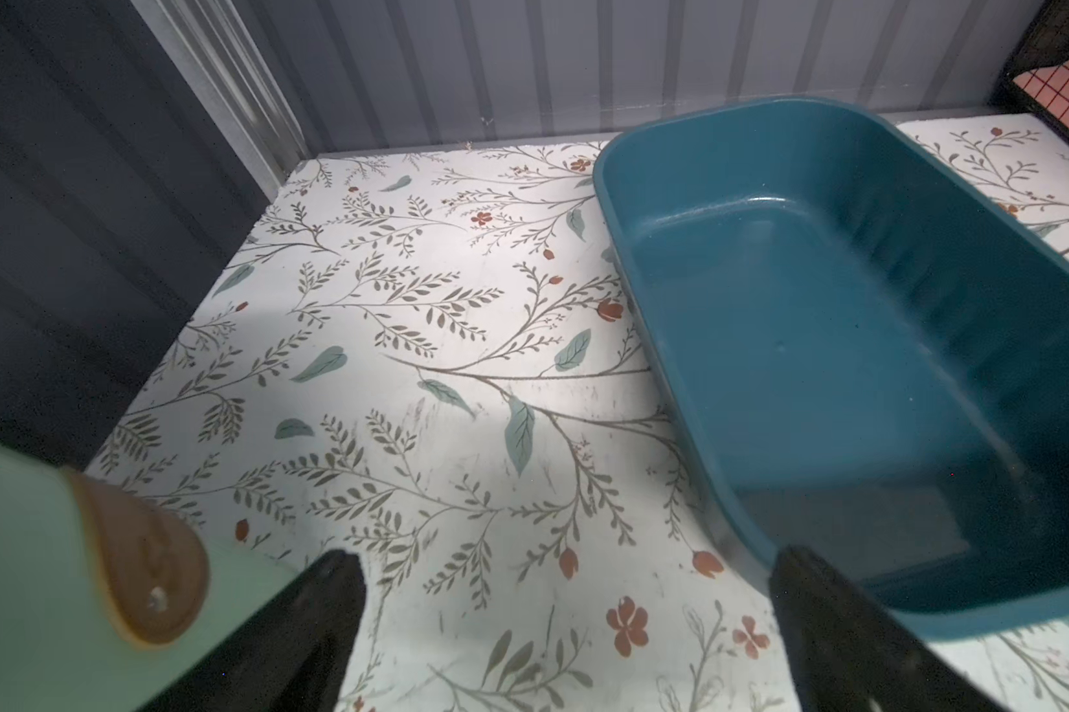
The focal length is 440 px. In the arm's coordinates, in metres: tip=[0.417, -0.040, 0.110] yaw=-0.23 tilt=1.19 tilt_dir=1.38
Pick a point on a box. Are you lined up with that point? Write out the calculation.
Box: at (849, 338)
Going straight down, the gripper lands at: (590, 638)
Offset right in the image ~ 0.143 m
Offset up in the image ~ 0.121 m
Image right, in the arm's axes = (cos(yaw), sin(yaw)) = (cos(-0.23), sin(-0.23)) = (0.974, -0.228)
Image up, in the arm's axes = (-sin(yaw), cos(yaw)) = (0.228, 0.974)
Move = offset right * image right + offset up * image up = 0.143 * (0.974, -0.228) + 0.121 * (0.228, 0.974) = (0.167, 0.085) m
Target = tip + move = (0.417, -0.040) + (0.167, 0.085) = (0.584, 0.045) m
Distance to move = sqrt(0.167**2 + 0.085**2) = 0.187 m
Lined up (within 0.02 m)? 0.187 >= 0.02, so no
